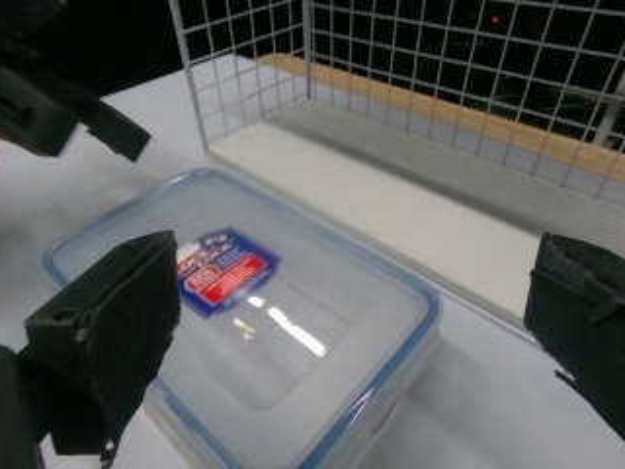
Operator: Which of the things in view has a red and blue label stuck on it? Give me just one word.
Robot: Container
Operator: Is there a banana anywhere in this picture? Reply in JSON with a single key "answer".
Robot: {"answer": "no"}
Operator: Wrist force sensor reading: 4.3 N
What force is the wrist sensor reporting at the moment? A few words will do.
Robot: It reads 4.3 N.
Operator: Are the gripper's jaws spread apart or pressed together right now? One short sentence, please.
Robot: The gripper's jaws are spread apart.
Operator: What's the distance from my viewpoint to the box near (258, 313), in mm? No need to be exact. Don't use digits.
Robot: one hundred ninety-two millimetres
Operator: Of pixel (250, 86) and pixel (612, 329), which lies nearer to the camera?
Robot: pixel (612, 329)
